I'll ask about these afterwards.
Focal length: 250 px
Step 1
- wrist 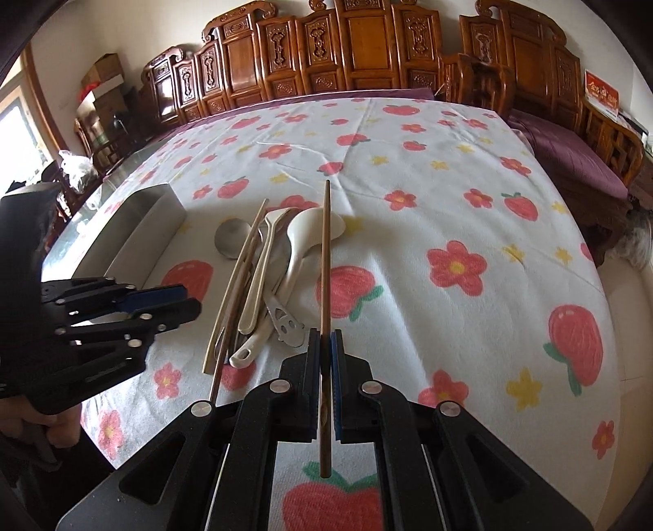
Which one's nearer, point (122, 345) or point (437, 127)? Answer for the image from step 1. point (122, 345)
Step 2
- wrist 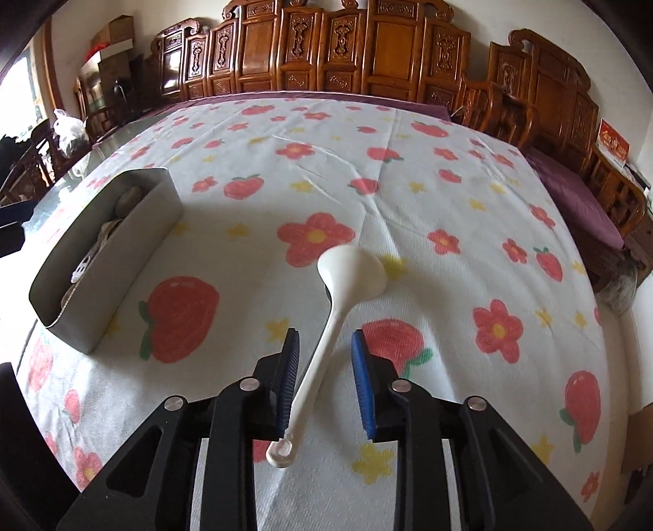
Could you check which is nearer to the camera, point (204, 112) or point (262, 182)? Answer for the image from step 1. point (262, 182)
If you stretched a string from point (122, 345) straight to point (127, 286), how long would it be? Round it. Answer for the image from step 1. 0.07 m
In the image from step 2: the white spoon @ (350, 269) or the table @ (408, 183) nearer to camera the white spoon
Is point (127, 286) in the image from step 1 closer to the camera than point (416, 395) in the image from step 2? no
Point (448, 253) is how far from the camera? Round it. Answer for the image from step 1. 0.20 m
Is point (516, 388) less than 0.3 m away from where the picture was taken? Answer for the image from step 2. yes
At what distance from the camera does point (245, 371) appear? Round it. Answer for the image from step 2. 0.15 m
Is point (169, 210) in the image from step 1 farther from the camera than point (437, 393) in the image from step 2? yes
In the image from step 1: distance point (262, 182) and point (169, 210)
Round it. 0.13 m
